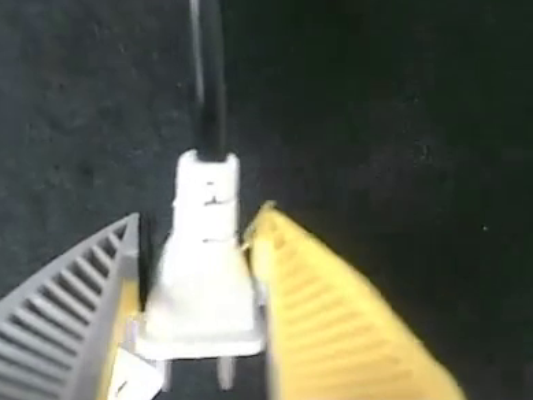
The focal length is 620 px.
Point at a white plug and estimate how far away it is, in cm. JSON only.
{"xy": [202, 313], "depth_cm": 11.9}
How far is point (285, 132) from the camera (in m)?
0.162
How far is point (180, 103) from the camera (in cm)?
15.9
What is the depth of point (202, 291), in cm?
11.9
